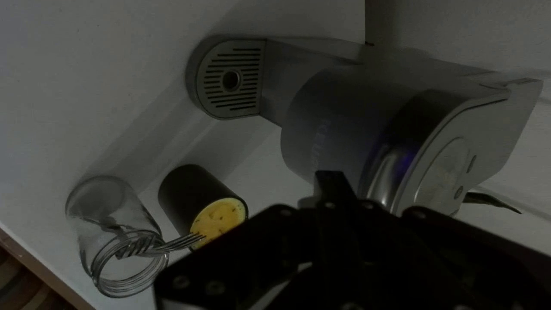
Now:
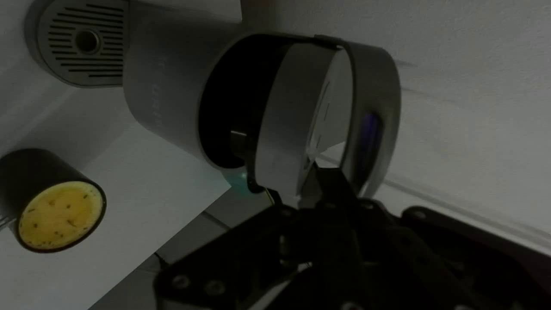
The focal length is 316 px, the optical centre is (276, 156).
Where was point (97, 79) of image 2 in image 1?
[237, 110]
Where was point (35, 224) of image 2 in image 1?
[198, 232]
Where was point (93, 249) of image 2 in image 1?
hidden
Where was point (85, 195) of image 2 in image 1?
[233, 209]
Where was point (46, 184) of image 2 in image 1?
[207, 201]
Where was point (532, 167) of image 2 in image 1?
out of view
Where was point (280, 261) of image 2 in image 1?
on the gripper
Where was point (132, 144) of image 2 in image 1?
[257, 159]
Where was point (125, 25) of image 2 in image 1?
[260, 62]
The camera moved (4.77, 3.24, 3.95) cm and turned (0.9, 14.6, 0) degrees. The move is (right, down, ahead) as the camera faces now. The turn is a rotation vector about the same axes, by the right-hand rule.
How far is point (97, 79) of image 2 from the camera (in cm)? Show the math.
Same point in image 1: (237, 110)
Lens distortion: small
Corrected for the turn = (237, 110) rotated by (-0.9, -14.6, 0) degrees = (151, 112)
Parallax in x = 151 − 97 = 54 px
Pixels from centre = 151 − 276 = -125 px
Depth = (focal length × move right − pixels from centre × move ahead) ÷ parallax = (316 × 4.77 − (-125) × 3.95) ÷ 54 = (1507.32 − (-493.75)) ÷ 54 = 2001.07 ÷ 54 = 37.1 cm
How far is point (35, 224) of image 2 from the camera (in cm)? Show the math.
Same point in image 1: (198, 232)
Lens distortion: small
Corrected for the turn = (198, 232) rotated by (-0.9, -14.6, 0) degrees = (104, 246)
Parallax in x = 104 − 35 = 69 px
Pixels from centre = 104 − 276 = -172 px
Depth = (focal length × move right − pixels from centre × move ahead) ÷ parallax = (316 × 4.77 − (-172) × 3.95) ÷ 69 = (1507.32 − (-679.4)) ÷ 69 = 2186.72 ÷ 69 = 31.7 cm
